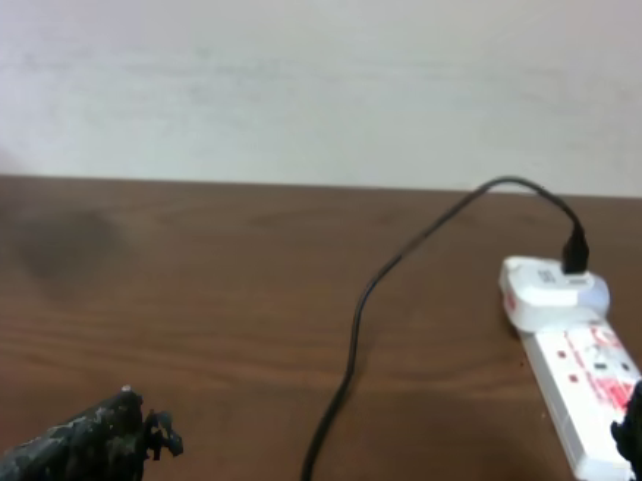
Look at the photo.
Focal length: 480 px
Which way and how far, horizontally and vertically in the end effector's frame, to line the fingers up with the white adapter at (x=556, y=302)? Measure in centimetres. Aligning the claw with the white adapter at (x=556, y=302) in the gripper's own frame takes 12.7 centimetres to the right and 9.4 centimetres down.
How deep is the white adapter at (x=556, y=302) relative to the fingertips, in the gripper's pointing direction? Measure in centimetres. 22.1 centimetres forward.
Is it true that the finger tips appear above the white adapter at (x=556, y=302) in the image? No.
